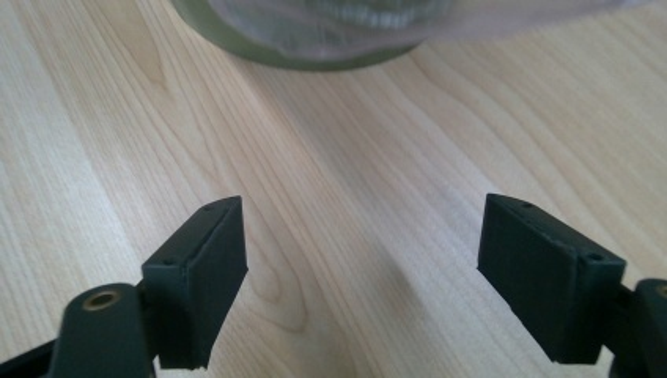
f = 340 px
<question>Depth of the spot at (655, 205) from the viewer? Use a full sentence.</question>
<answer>The spot at (655, 205) is at a depth of 148 mm.</answer>
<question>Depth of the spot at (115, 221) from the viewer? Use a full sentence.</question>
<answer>The spot at (115, 221) is at a depth of 128 mm.</answer>
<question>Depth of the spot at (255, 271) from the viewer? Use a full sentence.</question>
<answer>The spot at (255, 271) is at a depth of 125 mm.</answer>
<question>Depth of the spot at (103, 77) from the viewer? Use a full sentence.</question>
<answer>The spot at (103, 77) is at a depth of 149 mm.</answer>
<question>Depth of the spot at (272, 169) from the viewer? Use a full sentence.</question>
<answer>The spot at (272, 169) is at a depth of 140 mm.</answer>
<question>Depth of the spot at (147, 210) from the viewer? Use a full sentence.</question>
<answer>The spot at (147, 210) is at a depth of 130 mm.</answer>
